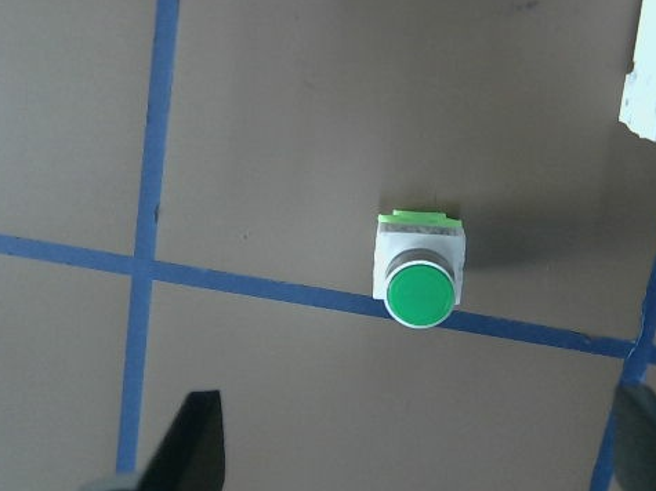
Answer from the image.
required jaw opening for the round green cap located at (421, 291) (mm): 24
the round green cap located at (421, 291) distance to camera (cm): 23.2
